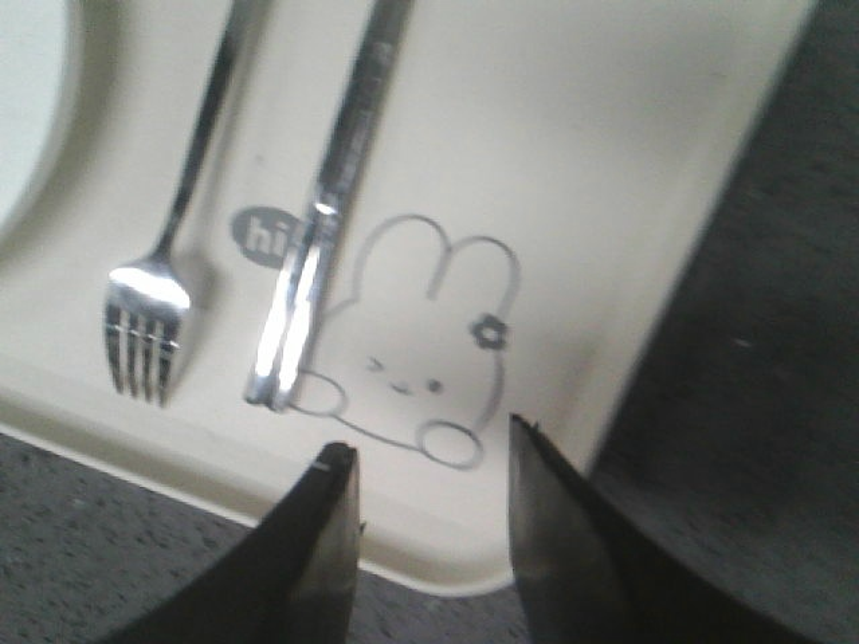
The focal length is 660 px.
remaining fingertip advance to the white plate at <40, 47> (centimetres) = 11.4
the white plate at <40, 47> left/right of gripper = left
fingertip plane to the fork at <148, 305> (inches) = 3.3
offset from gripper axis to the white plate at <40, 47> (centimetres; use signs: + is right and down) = -11.8, -7.3
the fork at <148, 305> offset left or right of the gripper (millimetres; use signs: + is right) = -85
